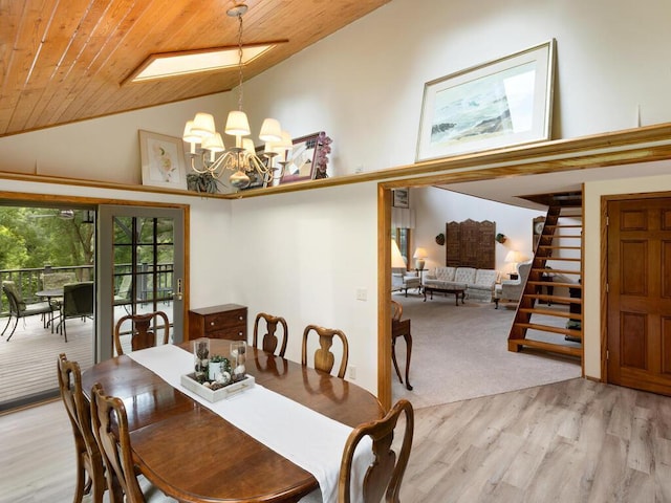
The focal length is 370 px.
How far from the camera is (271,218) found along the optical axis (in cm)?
441

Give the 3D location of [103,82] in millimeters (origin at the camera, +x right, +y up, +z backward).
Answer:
(-1811, 1320, -2848)

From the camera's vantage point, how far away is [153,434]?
5.27 ft

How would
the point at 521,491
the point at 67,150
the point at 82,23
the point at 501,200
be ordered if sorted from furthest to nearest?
1. the point at 501,200
2. the point at 67,150
3. the point at 521,491
4. the point at 82,23

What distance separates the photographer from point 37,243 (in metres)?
8.16

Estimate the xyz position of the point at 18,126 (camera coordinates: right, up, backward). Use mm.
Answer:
(-2807, 1109, -3232)

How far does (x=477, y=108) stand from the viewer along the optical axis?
2.66m

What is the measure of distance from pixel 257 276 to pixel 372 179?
2109 mm

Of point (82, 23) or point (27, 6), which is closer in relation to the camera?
point (27, 6)

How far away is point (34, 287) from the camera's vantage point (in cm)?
723

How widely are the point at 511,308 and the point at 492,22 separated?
7085 millimetres

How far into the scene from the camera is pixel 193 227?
4.58 m

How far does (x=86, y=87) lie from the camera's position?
2.85m

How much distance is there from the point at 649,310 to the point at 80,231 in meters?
10.4

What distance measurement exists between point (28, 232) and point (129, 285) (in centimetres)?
611

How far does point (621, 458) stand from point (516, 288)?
19.2ft

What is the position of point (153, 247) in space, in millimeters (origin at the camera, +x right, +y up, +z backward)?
(-2109, 43, -4234)

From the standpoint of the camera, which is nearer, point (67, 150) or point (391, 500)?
point (391, 500)

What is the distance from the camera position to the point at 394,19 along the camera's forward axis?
3152mm

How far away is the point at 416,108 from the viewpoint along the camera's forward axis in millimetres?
3027

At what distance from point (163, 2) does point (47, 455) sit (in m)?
3.19

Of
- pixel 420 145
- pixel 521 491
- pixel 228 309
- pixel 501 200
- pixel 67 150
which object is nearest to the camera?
pixel 521 491

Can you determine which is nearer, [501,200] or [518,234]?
[501,200]
